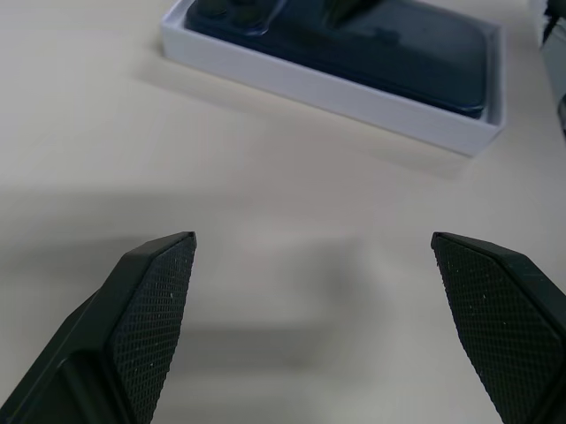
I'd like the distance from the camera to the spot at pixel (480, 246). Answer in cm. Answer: Approximately 8.4 centimetres.
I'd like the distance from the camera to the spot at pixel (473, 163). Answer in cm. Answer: Approximately 17.0 centimetres.
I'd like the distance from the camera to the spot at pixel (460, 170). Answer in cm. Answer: Approximately 16.7 centimetres.
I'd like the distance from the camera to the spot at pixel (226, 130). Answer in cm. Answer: Approximately 15.9 centimetres.
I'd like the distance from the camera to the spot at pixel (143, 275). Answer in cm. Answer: Approximately 6.8 centimetres.
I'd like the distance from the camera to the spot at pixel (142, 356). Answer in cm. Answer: Approximately 6.5 centimetres.
